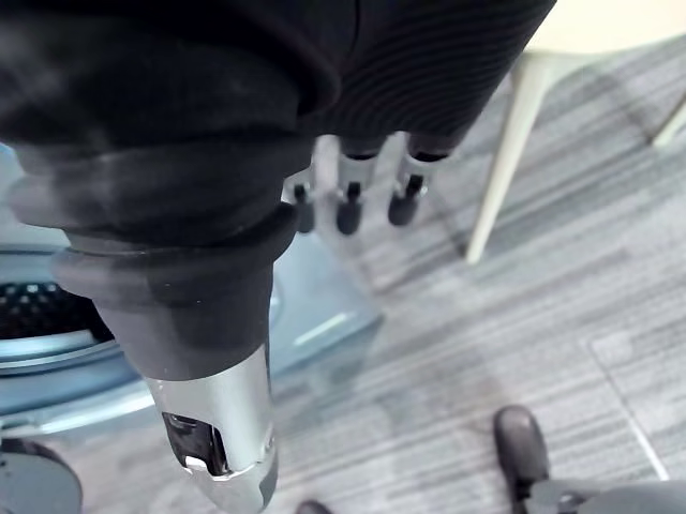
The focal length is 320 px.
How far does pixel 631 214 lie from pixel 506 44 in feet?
2.09

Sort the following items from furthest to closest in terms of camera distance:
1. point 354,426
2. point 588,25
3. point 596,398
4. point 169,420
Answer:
point 354,426, point 596,398, point 588,25, point 169,420

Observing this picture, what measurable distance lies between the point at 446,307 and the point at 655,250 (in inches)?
12.85

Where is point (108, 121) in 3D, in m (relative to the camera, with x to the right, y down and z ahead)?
(-0.029, -0.019, 0.042)

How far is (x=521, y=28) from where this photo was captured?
68mm

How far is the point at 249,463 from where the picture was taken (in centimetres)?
8.7

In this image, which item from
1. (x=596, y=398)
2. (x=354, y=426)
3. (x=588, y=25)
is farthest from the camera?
(x=354, y=426)

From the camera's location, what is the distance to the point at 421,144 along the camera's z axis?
0.10 meters

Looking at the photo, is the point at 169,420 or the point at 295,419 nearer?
the point at 169,420

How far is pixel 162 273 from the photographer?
55 millimetres

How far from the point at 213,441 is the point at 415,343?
1.813 feet

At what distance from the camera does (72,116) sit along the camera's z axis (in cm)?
4.1

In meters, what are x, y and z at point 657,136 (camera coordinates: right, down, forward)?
(0.525, -0.216, 0.521)

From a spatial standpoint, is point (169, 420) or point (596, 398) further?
point (596, 398)

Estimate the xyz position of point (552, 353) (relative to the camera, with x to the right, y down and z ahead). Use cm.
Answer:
(34.8, 13.7, 52.0)

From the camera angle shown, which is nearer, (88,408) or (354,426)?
(88,408)

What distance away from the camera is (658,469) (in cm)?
44.4

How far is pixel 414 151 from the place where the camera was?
11.6 centimetres

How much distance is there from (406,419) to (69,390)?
0.49 metres

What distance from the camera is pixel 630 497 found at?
22.2cm

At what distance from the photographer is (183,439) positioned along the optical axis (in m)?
0.08

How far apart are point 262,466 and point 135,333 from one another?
0.179 ft

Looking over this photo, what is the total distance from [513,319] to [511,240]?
14.0cm
